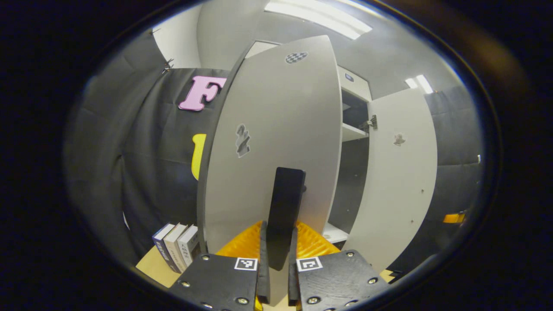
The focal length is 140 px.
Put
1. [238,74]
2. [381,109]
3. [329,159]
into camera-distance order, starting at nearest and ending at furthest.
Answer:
1. [329,159]
2. [238,74]
3. [381,109]

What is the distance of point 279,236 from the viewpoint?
0.103m

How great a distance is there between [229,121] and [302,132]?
0.435ft

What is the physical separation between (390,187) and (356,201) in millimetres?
151

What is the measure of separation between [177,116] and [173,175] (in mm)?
358

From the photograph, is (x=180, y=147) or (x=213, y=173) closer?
(x=213, y=173)

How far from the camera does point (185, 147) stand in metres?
0.589

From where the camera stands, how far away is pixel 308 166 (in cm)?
13.9

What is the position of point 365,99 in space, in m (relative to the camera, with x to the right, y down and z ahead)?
(0.297, -0.217, 0.350)

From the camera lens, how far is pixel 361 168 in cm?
41.7

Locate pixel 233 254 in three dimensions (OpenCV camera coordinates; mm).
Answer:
(-28, 74, 68)

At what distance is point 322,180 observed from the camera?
0.425 feet

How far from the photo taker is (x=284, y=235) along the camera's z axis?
0.334ft

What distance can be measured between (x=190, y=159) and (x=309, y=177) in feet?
2.099

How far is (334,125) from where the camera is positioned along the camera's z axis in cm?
13.3

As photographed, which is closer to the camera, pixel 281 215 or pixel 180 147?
pixel 281 215

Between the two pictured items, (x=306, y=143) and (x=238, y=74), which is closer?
(x=306, y=143)

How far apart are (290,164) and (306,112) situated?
2.78 inches

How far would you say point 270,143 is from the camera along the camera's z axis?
6.43 inches

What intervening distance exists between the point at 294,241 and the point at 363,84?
0.532 metres

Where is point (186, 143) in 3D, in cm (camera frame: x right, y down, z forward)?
(-45.3, -8.4, 59.4)

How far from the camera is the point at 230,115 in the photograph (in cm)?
21.8

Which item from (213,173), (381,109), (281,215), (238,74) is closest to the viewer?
(281,215)
